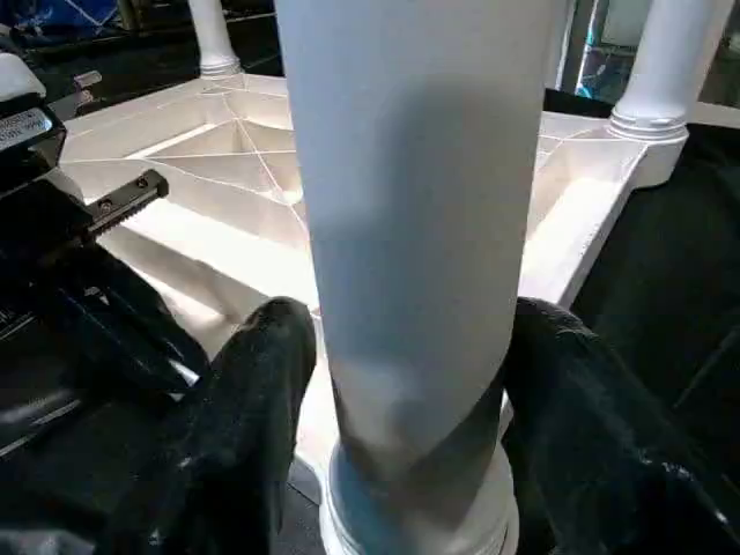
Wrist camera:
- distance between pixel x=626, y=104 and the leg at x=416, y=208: 40.6 cm
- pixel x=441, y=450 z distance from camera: 8.0 cm
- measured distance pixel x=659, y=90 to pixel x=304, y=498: 39.1 cm
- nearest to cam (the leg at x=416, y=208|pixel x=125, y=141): The leg at x=416, y=208
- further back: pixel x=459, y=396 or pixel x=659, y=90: Pixel x=659, y=90
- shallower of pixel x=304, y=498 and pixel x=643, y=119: Pixel x=304, y=498
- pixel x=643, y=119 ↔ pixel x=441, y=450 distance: 39.1 cm
